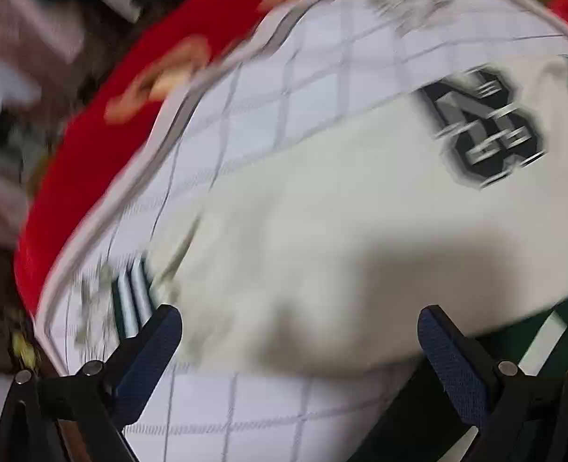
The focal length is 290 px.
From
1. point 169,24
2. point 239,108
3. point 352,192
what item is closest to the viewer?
point 352,192

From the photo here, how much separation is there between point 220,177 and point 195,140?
5.3cm

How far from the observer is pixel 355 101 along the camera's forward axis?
20.4 centimetres

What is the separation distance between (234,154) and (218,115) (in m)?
0.049

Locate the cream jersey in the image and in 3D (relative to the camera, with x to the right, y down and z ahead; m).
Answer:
[342,232], at (0.037, 0.001, 0.174)

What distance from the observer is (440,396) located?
0.415 ft

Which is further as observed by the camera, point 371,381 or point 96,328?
point 96,328

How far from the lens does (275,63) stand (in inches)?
9.38

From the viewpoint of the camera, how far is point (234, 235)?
0.638 ft

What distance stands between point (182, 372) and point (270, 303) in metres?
0.093

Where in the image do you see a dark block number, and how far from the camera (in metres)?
[486,127], 0.160 metres

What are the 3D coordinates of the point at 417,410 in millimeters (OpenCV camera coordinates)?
(77, 106, 129)

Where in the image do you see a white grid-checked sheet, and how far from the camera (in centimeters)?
(248,429), 16.3 centimeters

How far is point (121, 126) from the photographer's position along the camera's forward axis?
0.917 feet

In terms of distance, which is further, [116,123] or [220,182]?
[116,123]

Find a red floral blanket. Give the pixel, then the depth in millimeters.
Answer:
(108, 138), 284 millimeters

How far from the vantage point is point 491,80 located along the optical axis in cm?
16.7

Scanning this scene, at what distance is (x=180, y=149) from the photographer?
24.3cm

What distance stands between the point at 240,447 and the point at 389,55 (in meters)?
0.342

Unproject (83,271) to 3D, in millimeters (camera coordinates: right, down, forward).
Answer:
(-226, 47, 260)

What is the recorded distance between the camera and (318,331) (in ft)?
0.536
